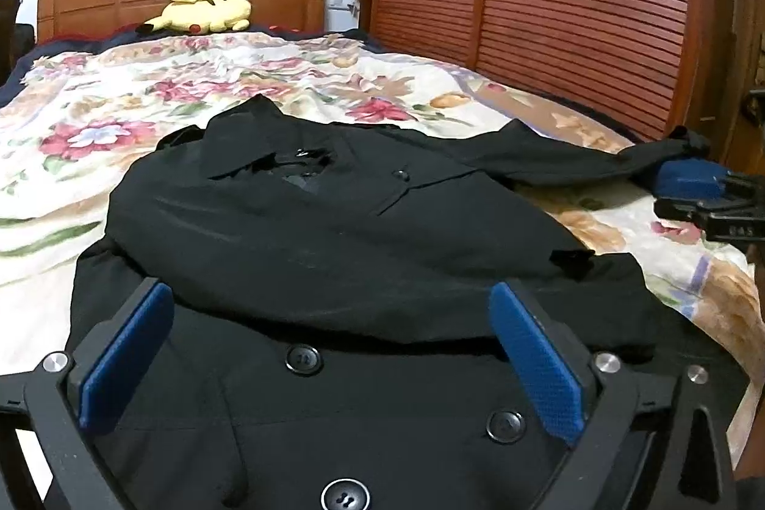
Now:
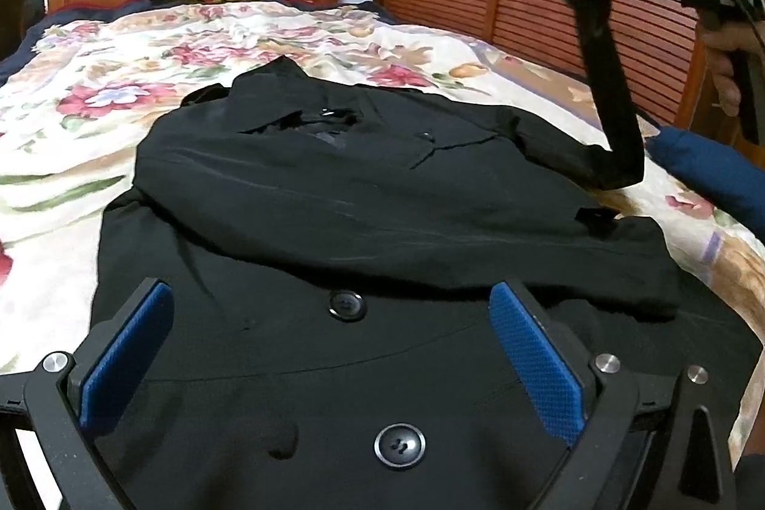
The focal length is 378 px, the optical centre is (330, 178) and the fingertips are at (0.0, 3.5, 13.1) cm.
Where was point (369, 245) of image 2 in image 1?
[333, 298]
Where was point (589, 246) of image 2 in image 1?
[564, 289]
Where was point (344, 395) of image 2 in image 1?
[296, 449]
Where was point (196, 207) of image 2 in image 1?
[165, 259]
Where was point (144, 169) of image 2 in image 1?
[116, 218]
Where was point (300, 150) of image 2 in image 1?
[271, 196]
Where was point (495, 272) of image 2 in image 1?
[464, 322]
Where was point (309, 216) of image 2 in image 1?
[274, 268]
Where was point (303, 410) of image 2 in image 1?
[258, 461]
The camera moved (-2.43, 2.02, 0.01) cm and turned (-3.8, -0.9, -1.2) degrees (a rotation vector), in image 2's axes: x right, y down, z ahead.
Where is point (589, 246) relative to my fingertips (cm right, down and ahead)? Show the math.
Same point in image 1: (564, 289)
Lens distortion: too large to triangulate
Estimated depth ≈ 25.5 cm
Right of the camera ≈ 21.4 cm
Down from the camera ≈ 5.7 cm
From the fingertips = (right, down, depth) - fingertips = (21.4, 5.7, 25.5) - (0.0, 3.5, 13.1) = (21.4, 2.2, 12.4) cm
Between the fingers? no
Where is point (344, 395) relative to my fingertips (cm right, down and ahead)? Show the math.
Same point in image 1: (296, 449)
Lens distortion: too large to triangulate
Estimated depth ≈ 17.0 cm
Right of the camera ≈ 0.7 cm
Down from the camera ≈ 11.1 cm
From the fingertips = (right, down, depth) - fingertips = (0.7, 11.1, 17.0) - (0.0, 3.5, 13.1) = (0.7, 7.6, 3.9) cm
Between the fingers? no
